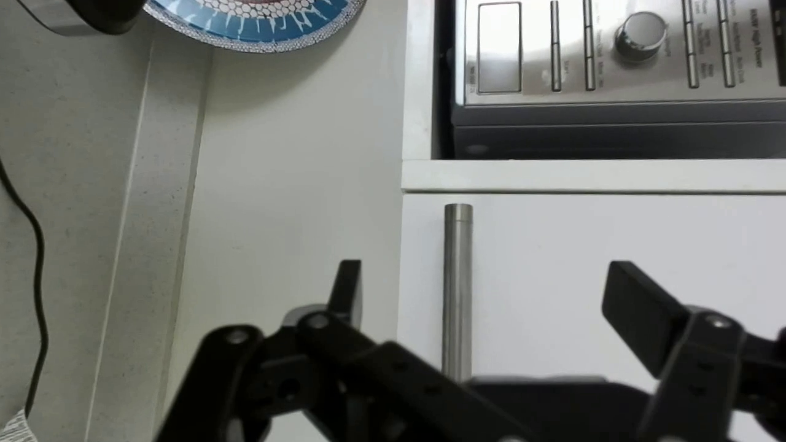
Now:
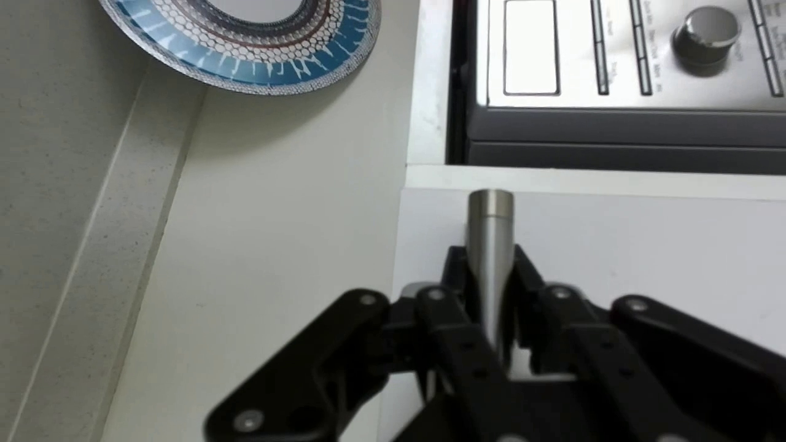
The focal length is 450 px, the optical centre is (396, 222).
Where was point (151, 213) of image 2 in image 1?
[182, 170]
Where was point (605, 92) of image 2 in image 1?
[558, 89]
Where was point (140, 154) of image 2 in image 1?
[163, 114]
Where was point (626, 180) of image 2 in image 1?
[564, 168]
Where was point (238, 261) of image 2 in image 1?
[264, 209]
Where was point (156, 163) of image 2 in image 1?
[179, 122]
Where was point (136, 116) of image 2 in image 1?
[153, 76]
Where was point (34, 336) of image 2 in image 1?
[102, 281]
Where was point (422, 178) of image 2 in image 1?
[414, 172]
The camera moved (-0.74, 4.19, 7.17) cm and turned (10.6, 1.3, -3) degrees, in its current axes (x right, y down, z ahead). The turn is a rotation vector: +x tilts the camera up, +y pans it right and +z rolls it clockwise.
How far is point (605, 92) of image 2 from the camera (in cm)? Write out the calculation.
Match in image 1: (558, 89)
Lens distortion: small
With the camera's turn undone = (558, 89) rotated by (-10.6, -1.3, 3) degrees = (546, 184)
Parallax in y = 184 − 92 = 92 px
Pixels from centre = 184 − 222 = -38 px
Depth = (focal length × move down − pixels from centre × move ahead) / parallax = (450 × 4.19 − (-38) × 7.17) / 92 = (1885.5 − (-272.46)) / 92 = 2157.96 / 92 = 23.5 cm
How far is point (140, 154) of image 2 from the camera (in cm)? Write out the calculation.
Match in image 1: (163, 114)
Lens distortion: small
With the camera's turn undone = (163, 114) rotated by (-10.6, -1.3, 3) degrees = (161, 186)
Parallax in y = 186 − 154 = 32 px
Pixels from centre = 186 − 222 = -36 px
Depth = (focal length × move down − pixels from centre × move ahead) / parallax = (450 × 4.19 − (-36) × 7.17) / 32 = (1885.5 − (-258.12)) / 32 = 2143.62 / 32 = 67.0 cm
